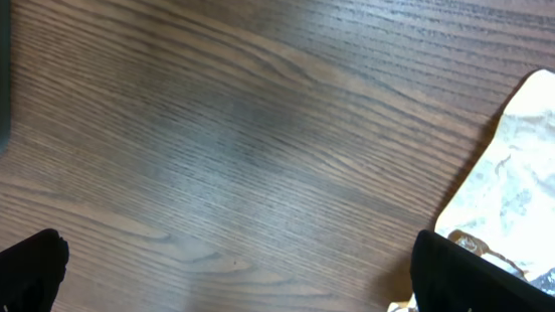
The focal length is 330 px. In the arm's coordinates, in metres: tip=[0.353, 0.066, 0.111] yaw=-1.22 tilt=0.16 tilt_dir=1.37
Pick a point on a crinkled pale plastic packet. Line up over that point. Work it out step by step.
Crinkled pale plastic packet: at (498, 215)
Spot straight below the gripper: (257, 120)
Error right in the picture: about 0.146 m
Error up in the picture: about -0.048 m
Picture right, in the arm's axes = (cos(yaw), sin(yaw)) = (cos(-1.22), sin(-1.22)) = (0.344, -0.939)
Picture up, in the arm's axes = (-sin(yaw), cos(yaw)) = (0.939, 0.344)
Move = error right * picture right + error up * picture up = 0.146 * (0.344, -0.939) + (-0.048) * (0.939, 0.344) = (0.005, -0.154) m
Goal = tip + move = (0.353, 0.066) + (0.005, -0.154) = (0.358, -0.088) m
Length of the move = sqrt(0.005^2 + (-0.154)^2) = 0.154 m
Lined up to begin with (within 0.02 m)? 0.154 >= 0.02, so no
